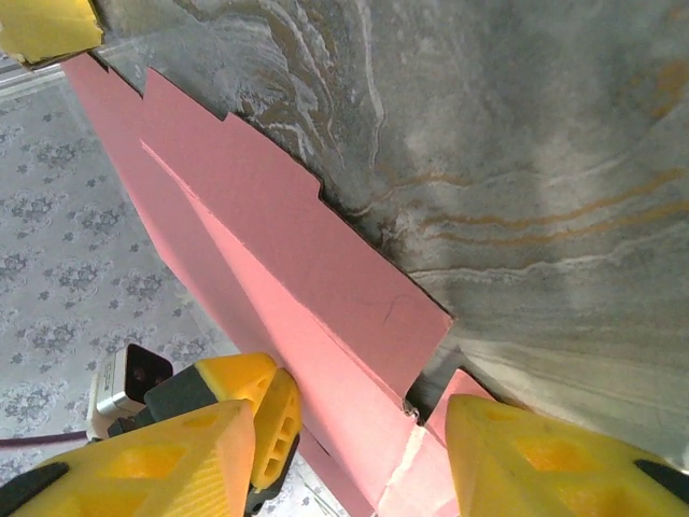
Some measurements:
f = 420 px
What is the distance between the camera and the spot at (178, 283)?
Approximately 0.636 m
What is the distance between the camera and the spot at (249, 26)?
Approximately 0.088 m
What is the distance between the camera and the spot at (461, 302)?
Approximately 0.082 m
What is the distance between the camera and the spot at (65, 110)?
Approximately 0.631 m
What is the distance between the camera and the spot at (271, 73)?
Approximately 0.091 m
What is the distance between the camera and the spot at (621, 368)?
Approximately 0.060 m
